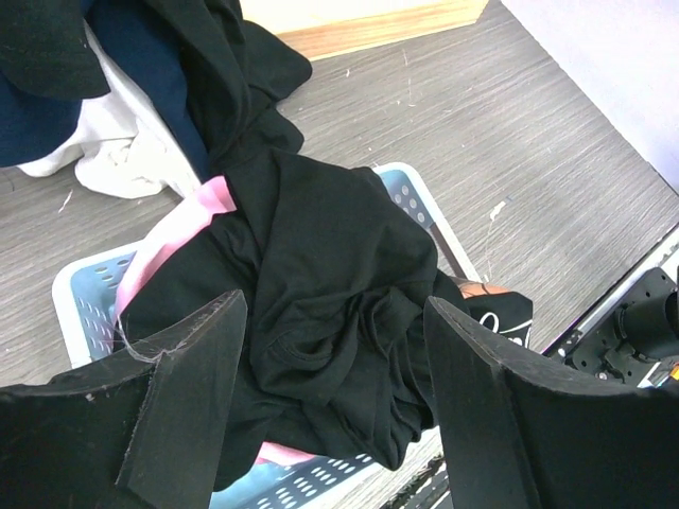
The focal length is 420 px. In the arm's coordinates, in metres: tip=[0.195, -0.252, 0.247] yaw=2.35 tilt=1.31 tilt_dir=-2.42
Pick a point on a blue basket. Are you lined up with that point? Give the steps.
Blue basket: pixel (83, 288)
Going straight down, the gripper lands at: (294, 352)
Offset right in the image ~ -0.140 m
Offset up in the image ~ 0.049 m
Image right, in the arm's axes = (cos(yaw), sin(yaw)) = (cos(2.35), sin(2.35)) = (-0.703, 0.711)
Image up, in the arm's axes = (-sin(yaw), cos(yaw)) = (-0.711, -0.703)
Move = offset right * image right + offset up * image up = -0.140 * (-0.703, 0.711) + 0.049 * (-0.711, -0.703) = (0.064, -0.134) m
New position = tip + move = (0.195, -0.252) + (0.064, -0.134) = (0.259, -0.386) m
Length of the move = sqrt(0.064**2 + (-0.134)**2) = 0.148 m
Lined up (within 0.02 m)? 0.148 >= 0.02, so no
